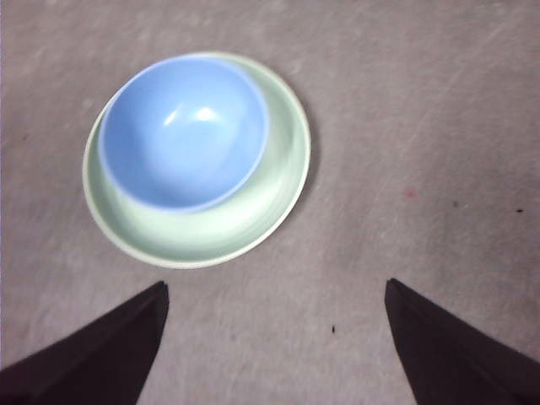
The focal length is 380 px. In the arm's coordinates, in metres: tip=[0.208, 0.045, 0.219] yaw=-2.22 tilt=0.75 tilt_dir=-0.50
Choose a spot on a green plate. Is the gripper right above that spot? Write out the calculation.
Green plate: pixel (208, 236)
Spot straight below the gripper: (309, 326)
Offset right in the image ≈ -0.086 m
Offset up in the image ≈ 0.074 m
Image right, in the arm's axes = (cos(yaw), sin(yaw)) = (cos(-2.22), sin(-2.22)) = (-0.605, -0.797)
Image up, in the arm's axes = (-sin(yaw), cos(yaw)) = (0.797, -0.605)
Move = offset right · image right + offset up · image up = -0.086 · (-0.605, -0.797) + 0.074 · (0.797, -0.605) = (0.111, 0.024) m
New position = tip + move = (0.208, 0.045) + (0.111, 0.024) = (0.319, 0.069) m
Distance to move = √(0.111² + 0.024²) = 0.114 m
Lined up (within 0.02 m)? 0.114 ≥ 0.02, so no
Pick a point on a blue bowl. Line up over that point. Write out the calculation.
Blue bowl: pixel (184, 128)
Spot straight below the gripper: (309, 326)
Offset right in the image ≈ -0.118 m
Offset up in the image ≈ 0.183 m
Image right, in the arm's axes = (cos(yaw), sin(yaw)) = (cos(-2.22), sin(-2.22)) = (-0.605, -0.797)
Image up, in the arm's axes = (-sin(yaw), cos(yaw)) = (0.797, -0.605)
Move = offset right · image right + offset up · image up = -0.118 · (-0.605, -0.797) + 0.183 · (0.797, -0.605) = (0.217, -0.017) m
New position = tip + move = (0.208, 0.045) + (0.217, -0.017) = (0.425, 0.028) m
Distance to move = √(0.217² + (-0.017)²) = 0.218 m
Lined up already (within 0.02 m)? 0.218 ≥ 0.02, so no
